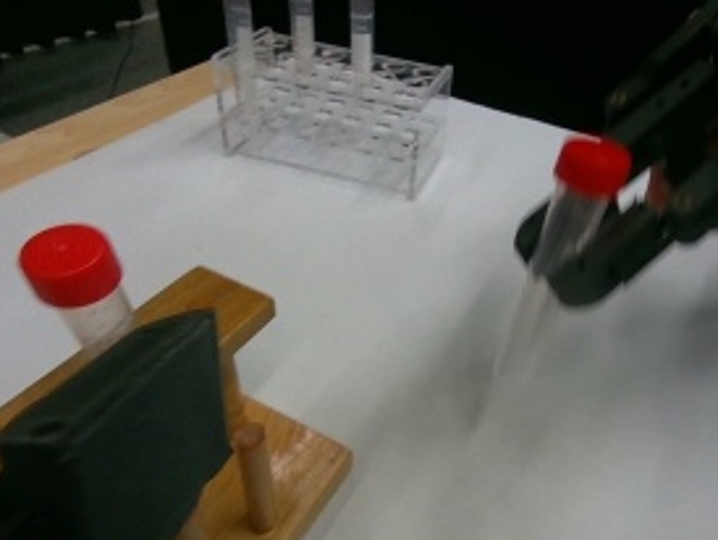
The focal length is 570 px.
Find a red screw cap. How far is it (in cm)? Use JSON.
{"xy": [66, 255], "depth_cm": 13.8}
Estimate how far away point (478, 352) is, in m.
0.31
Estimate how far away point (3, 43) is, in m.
1.91
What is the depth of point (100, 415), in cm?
6.1
